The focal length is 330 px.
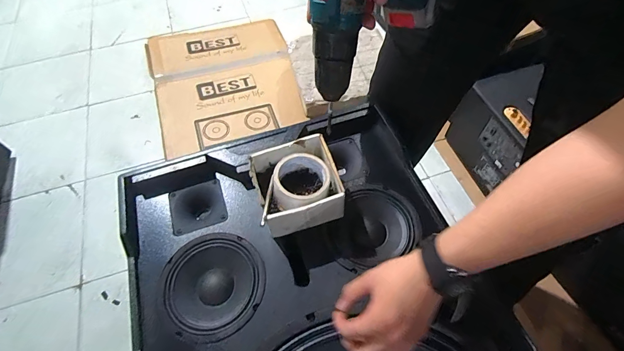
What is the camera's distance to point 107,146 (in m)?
1.279

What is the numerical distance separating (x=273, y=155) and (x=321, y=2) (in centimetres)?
31.2

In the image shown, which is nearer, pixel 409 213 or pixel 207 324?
pixel 207 324

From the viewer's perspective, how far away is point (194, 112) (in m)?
1.339

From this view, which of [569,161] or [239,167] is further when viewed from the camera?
[239,167]

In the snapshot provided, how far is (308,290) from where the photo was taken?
506mm

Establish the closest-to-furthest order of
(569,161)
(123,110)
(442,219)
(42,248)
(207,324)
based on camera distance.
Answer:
1. (569,161)
2. (207,324)
3. (442,219)
4. (42,248)
5. (123,110)

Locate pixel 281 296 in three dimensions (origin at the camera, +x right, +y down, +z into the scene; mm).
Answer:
(-46, 182, 500)

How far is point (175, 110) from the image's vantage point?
1.336m

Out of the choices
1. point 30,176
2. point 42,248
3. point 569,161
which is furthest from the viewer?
point 30,176

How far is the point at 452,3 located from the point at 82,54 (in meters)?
1.777

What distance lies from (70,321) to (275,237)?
31.95 inches

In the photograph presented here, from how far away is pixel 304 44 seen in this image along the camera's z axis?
4.505 feet

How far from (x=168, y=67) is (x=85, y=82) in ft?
1.248

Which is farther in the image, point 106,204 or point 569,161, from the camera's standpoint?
point 106,204

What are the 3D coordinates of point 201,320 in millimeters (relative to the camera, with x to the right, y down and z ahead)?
(-164, 214, 493)

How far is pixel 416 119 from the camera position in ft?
2.002

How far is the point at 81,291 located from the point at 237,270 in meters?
0.761

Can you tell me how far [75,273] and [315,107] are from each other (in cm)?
93.1

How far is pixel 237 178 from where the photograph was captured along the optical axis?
0.612 meters

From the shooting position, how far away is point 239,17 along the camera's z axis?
5.761 ft

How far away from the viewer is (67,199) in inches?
45.92

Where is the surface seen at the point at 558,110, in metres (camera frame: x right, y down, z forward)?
(0.352, -0.092, 0.475)
